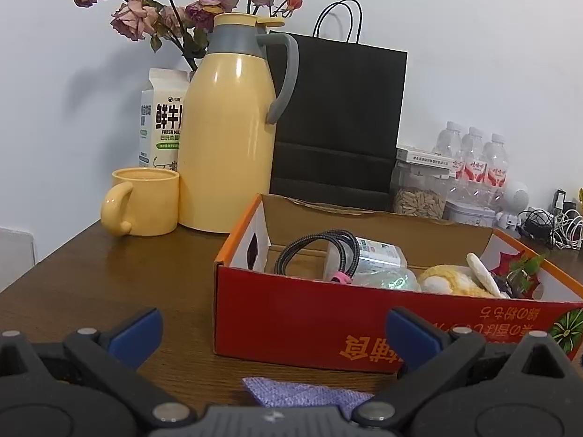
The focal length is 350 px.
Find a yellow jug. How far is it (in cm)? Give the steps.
Position in the image: (231, 108)
Opposite edges: (183, 110), (275, 133)
Span in pixels = √((275 - 183)² + (133 - 110)²) = 95 px
Physical span ≈ 13.1 cm
Depth = focal length × physical span / span in pixels = 350 × 13.1 / 95 = 48.3 cm
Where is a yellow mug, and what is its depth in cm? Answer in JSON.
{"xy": [140, 205], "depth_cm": 42.6}
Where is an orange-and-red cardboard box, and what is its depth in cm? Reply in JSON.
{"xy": [294, 320], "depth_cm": 21.7}
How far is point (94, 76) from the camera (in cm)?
65.8
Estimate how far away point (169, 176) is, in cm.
49.2
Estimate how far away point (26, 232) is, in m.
0.750
